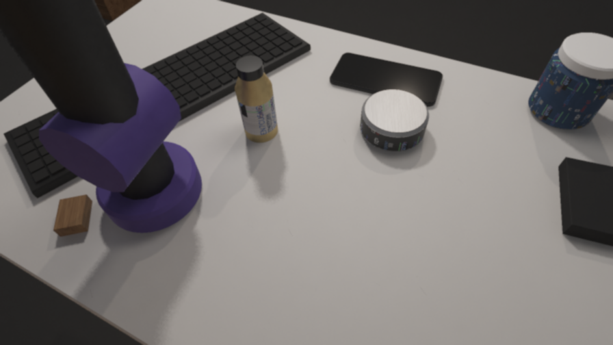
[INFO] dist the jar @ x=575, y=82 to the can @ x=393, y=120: 210 mm
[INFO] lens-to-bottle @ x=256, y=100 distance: 450 mm
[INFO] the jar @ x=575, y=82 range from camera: 448 mm
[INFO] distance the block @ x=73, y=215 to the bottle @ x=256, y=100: 243 mm
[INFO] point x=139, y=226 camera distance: 418 mm
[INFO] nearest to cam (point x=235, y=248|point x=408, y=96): point x=235, y=248
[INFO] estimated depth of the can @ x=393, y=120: 477 mm
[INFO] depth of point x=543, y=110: 498 mm
